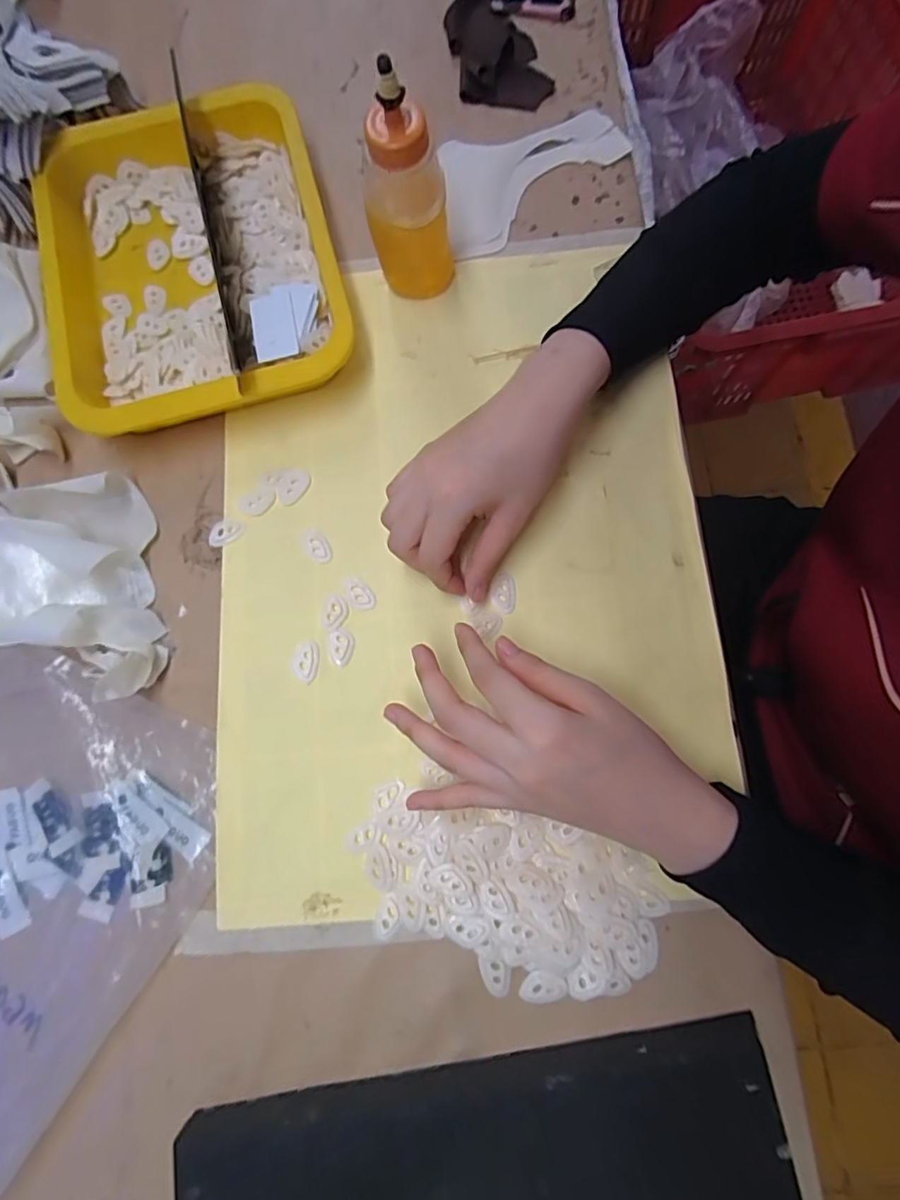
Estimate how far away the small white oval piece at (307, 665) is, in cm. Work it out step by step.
Edges: (310, 641), (303, 683)
Physical size ≈ 2.7 cm
Apparent size = √((310 - 303)² + (683 - 641)²) = 43 px
Focal length ≈ 560 px
Distance from the camera = focal length · physical size / apparent size = 560 · 2.7 / 43 = 35.2 cm
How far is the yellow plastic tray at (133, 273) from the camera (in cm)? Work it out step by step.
Edges: (141, 109), (222, 413)
Physical size ≈ 22.4 cm
Apparent size = √((222 - 141)² + (413 - 109)²) = 315 px
Distance from the camera = focal length · physical size / apparent size = 560 · 22.4 / 315 = 39.8 cm
